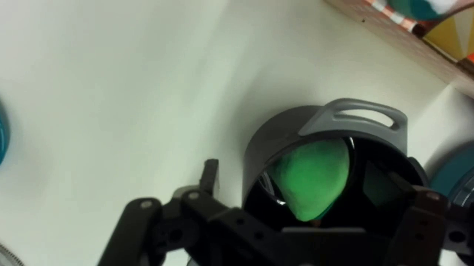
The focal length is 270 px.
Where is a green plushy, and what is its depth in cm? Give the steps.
Location: (314, 174)
Endpoints: (283, 197), (349, 158)
Apparent size = sqrt((349 - 283)**2 + (197 - 158)**2) = 77 px
Actual size ~ 5.3 cm
Distance = focal length * actual size / apparent size = 270 * 5.3 / 77 = 18.6 cm
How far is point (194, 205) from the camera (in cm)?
10.9
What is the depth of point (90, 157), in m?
0.233
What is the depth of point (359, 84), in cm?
22.6
